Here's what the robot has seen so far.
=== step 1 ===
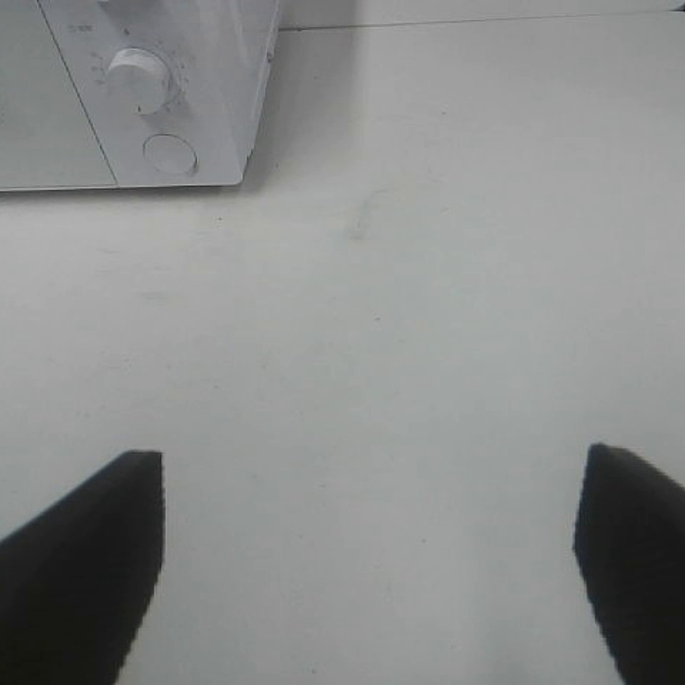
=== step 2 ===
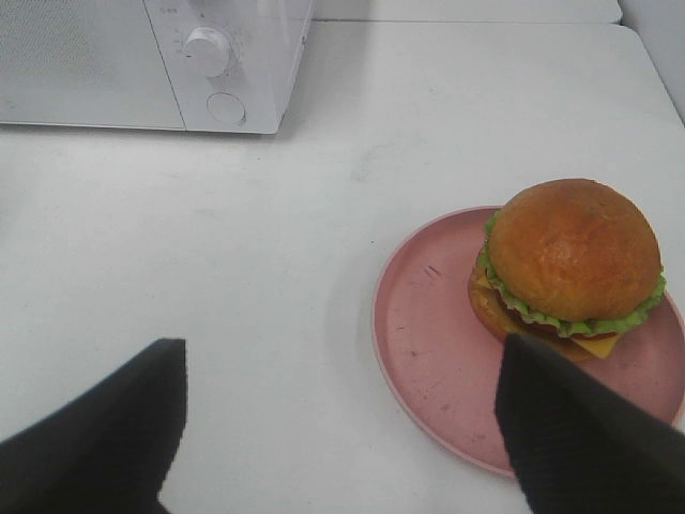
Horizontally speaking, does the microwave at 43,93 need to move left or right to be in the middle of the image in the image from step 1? Right.
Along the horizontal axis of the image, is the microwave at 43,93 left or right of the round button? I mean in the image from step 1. Left.
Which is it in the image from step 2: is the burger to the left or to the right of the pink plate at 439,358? Right.
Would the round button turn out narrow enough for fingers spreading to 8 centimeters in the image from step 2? Yes.
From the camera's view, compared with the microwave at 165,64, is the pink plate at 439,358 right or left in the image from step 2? Right.
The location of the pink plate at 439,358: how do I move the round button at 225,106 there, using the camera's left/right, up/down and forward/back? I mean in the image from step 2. Right 17.8 centimeters, down 20.8 centimeters and back 11.6 centimeters.
